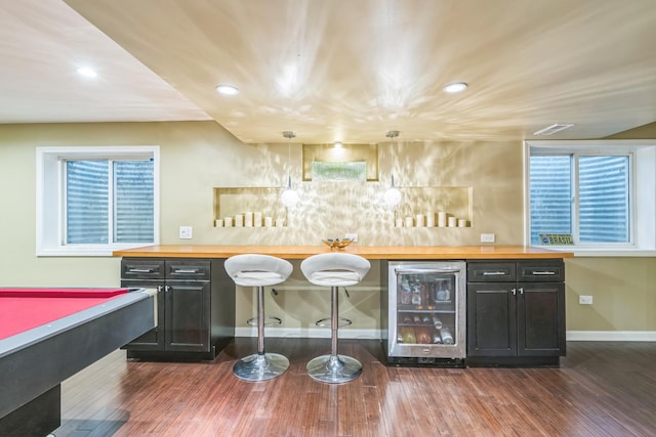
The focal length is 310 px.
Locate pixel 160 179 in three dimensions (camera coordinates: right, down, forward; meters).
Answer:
(-1.78, -0.41, 3.33)

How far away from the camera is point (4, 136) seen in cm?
338

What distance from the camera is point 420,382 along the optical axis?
2.35 meters

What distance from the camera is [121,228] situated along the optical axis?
11.6 ft

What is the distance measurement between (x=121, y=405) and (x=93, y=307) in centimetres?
109

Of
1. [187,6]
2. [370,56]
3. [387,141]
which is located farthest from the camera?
[387,141]

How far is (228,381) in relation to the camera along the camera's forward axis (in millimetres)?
2348

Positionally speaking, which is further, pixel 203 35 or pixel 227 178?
pixel 227 178

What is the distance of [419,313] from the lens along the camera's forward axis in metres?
2.67

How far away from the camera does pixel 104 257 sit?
10.9 ft

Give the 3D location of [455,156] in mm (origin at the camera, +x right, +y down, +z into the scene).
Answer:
(1341, -657, 3285)

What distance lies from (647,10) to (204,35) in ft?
5.98

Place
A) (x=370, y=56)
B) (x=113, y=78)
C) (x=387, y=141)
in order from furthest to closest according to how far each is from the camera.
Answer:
(x=387, y=141) > (x=113, y=78) > (x=370, y=56)

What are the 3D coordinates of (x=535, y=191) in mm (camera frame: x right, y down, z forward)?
(2272, -292, 3422)

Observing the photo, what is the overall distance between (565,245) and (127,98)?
4.50 meters

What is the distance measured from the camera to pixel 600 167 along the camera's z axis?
3.40 meters

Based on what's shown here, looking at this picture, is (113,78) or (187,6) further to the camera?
(113,78)

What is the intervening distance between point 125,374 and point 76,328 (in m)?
1.63

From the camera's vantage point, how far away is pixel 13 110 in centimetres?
294

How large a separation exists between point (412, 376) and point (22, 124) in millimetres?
4654

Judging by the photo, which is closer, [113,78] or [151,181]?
[113,78]

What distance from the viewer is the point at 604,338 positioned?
3170mm

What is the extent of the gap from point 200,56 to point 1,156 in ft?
11.2
